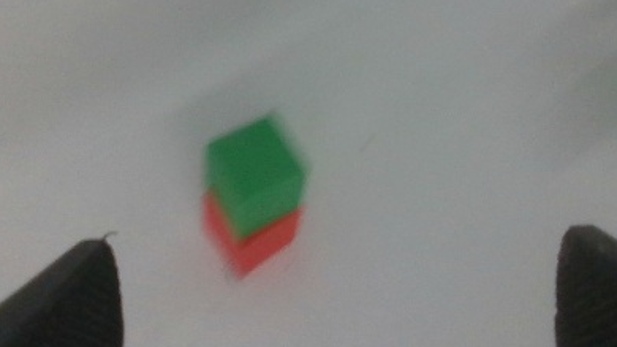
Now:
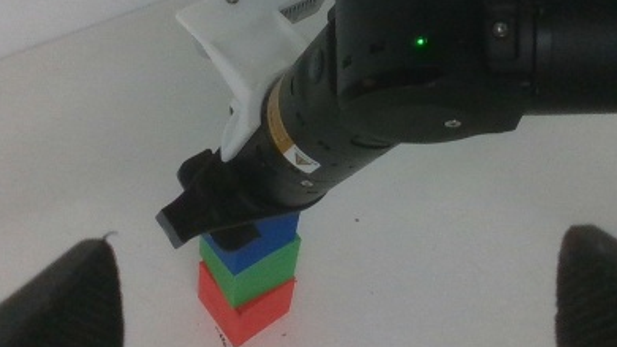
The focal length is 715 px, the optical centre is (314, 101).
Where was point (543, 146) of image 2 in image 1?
[559, 67]
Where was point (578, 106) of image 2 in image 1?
moved
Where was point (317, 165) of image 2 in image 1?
moved
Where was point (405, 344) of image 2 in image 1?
[413, 273]
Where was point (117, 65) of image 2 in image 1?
out of view
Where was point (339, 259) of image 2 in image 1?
[346, 186]
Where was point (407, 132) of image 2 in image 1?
moved
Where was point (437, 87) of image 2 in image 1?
moved
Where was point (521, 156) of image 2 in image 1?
[535, 77]
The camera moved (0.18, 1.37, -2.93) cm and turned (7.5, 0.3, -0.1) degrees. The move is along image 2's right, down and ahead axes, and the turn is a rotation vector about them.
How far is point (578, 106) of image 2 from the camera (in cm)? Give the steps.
Match in image 1: it moved, so can't triangulate
Depth ≈ 23.8 cm
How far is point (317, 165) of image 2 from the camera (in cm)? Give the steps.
Match in image 1: it moved, so can't triangulate
Depth ≈ 30.9 cm
